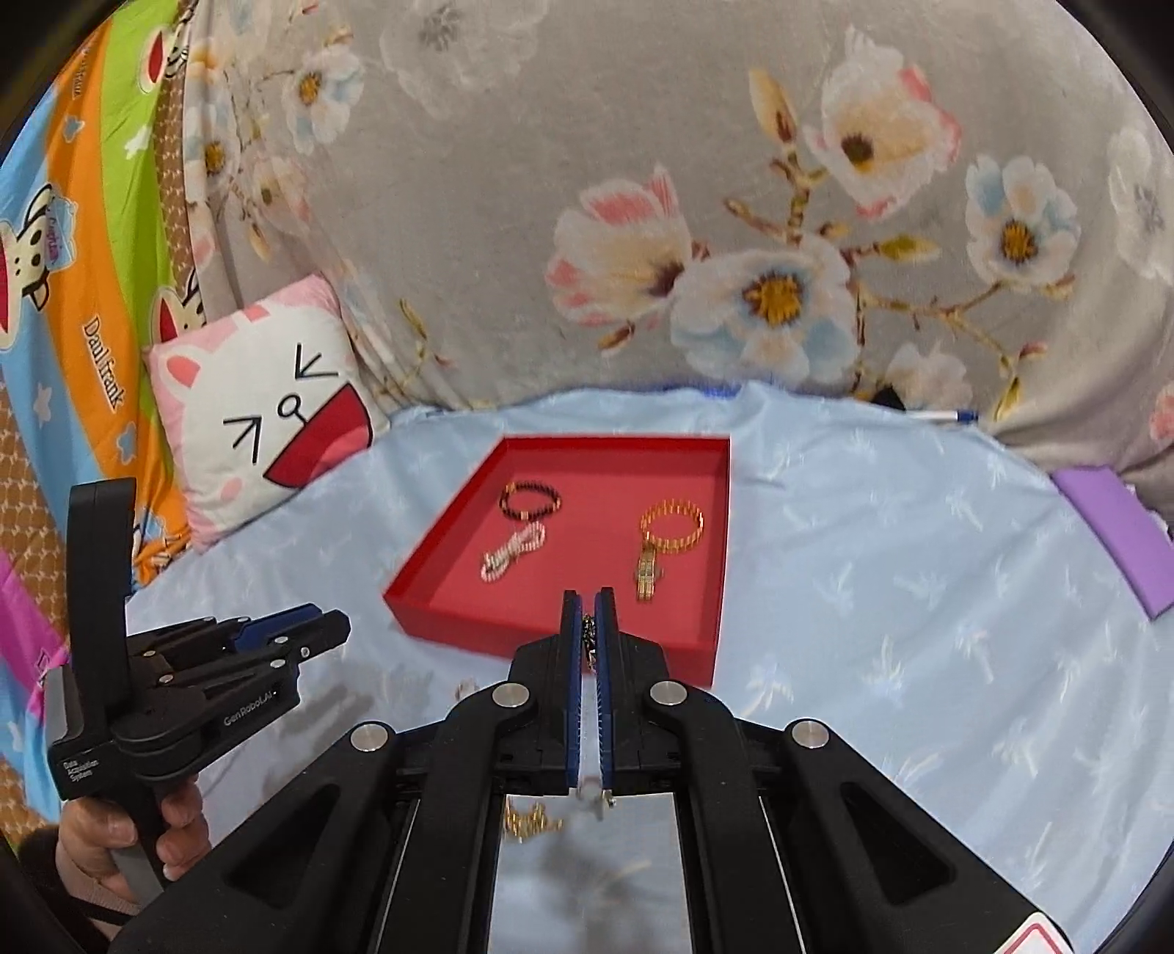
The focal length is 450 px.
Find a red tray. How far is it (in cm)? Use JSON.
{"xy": [605, 478], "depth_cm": 47.2}
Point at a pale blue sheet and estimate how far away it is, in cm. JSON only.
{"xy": [919, 597], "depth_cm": 28.1}
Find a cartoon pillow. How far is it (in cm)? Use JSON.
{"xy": [263, 398], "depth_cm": 50.6}
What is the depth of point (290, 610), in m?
0.205
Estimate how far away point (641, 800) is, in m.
0.211
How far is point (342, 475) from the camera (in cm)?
56.6
